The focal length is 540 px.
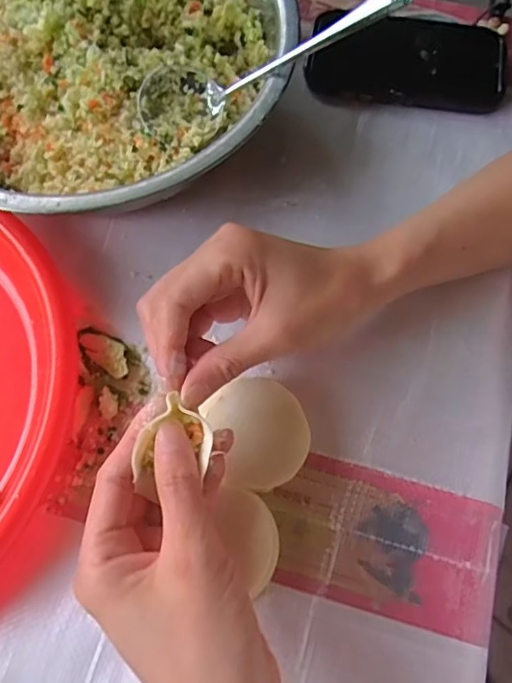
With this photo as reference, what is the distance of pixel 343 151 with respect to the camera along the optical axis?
0.396 m

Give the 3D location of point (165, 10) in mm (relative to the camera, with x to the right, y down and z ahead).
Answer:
(-62, -231, 366)

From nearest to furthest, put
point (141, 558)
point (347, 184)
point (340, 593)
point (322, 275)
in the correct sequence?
point (141, 558), point (322, 275), point (340, 593), point (347, 184)

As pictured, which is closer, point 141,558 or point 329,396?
point 141,558

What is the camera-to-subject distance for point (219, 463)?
0.819 feet

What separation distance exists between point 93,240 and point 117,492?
19.7 cm

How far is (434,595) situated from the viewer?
0.296 m

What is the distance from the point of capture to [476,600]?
0.296 metres

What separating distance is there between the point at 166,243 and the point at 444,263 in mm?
183

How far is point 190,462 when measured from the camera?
0.243 meters

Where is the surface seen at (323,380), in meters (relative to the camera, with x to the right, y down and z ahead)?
(0.043, 0.023, 0.335)

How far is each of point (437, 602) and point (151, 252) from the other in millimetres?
275

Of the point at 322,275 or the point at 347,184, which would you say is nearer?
the point at 322,275

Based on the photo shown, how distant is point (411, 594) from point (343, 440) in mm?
89

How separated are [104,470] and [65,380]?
0.249 ft

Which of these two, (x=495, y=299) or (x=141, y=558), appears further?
(x=495, y=299)

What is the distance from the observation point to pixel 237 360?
259 mm

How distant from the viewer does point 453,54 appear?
1.371ft

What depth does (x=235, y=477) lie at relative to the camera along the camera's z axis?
0.989 ft

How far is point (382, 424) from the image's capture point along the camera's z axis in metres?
0.329

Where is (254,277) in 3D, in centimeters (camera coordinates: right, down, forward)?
(0.0, -3.2, 25.8)

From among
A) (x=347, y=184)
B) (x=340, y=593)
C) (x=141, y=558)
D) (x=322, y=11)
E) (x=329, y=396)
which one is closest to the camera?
(x=141, y=558)

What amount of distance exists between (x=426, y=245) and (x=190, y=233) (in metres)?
0.161
